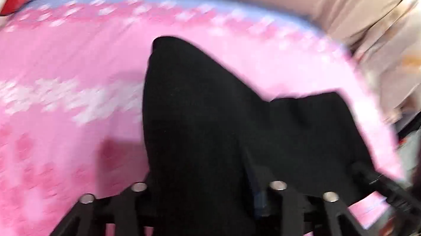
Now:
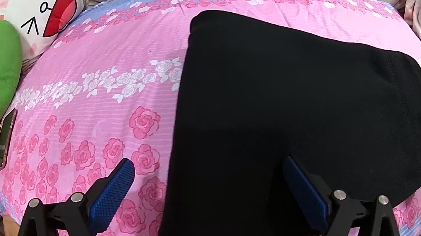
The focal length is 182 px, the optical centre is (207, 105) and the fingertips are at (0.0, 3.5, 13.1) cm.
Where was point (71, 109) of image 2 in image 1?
[25, 122]
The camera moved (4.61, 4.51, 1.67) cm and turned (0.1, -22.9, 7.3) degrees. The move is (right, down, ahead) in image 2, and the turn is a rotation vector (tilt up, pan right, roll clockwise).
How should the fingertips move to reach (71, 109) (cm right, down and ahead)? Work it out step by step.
Same point in image 1: (25, 122)
Lens distortion: too large to triangulate
Depth by eye ≈ 22.6 cm
Right of the camera ≈ -21.3 cm
Down from the camera ≈ 0.7 cm
Offset = (right, down, depth) − fingertips = (-21.3, 0.7, 22.6) − (0.0, 3.5, 13.1) = (-21.3, -2.8, 9.5) cm
Is that point where the fingertips would close? no
